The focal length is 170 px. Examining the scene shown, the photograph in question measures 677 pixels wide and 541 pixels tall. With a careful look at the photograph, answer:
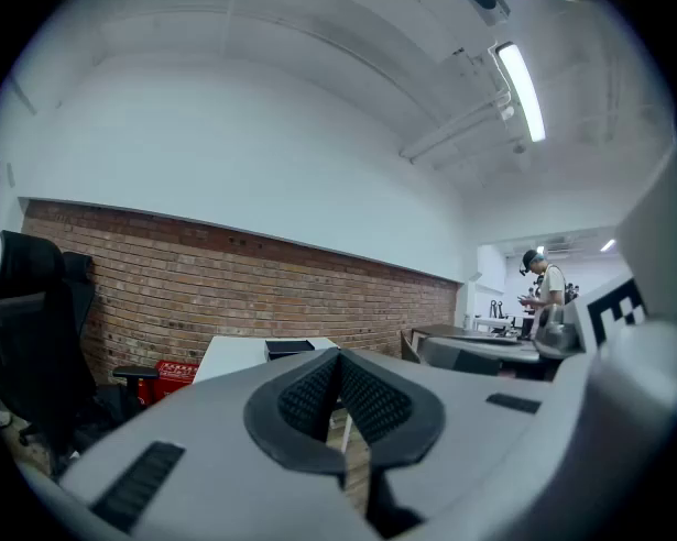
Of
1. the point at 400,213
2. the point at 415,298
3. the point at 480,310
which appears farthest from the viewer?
the point at 480,310

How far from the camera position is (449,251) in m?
2.154

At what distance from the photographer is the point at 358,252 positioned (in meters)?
1.289

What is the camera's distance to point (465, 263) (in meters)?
2.501

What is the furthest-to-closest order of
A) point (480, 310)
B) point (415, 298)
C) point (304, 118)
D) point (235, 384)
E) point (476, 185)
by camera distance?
point (480, 310) → point (476, 185) → point (415, 298) → point (304, 118) → point (235, 384)

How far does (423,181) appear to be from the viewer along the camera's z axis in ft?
6.227

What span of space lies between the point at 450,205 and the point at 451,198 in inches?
7.35

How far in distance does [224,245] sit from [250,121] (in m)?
0.928

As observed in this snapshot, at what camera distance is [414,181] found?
1784 mm

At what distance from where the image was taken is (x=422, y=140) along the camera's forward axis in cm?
147.5

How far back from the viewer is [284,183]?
3.300 ft

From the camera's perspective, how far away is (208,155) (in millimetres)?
747

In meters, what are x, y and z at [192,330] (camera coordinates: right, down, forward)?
(-0.908, 0.379, 0.803)

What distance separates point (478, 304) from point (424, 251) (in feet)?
10.389

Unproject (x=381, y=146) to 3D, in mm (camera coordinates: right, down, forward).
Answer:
(470, -1348, 1527)

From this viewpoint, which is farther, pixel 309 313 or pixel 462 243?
pixel 462 243

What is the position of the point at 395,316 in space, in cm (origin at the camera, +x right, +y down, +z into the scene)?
(60.8, 48.8, 168.9)

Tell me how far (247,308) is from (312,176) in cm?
103.0

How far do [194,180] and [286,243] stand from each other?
72.3 cm

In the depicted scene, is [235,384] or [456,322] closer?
[235,384]

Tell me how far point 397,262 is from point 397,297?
0.420 meters

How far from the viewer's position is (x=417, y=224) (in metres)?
1.746

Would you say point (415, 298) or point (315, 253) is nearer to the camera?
point (315, 253)
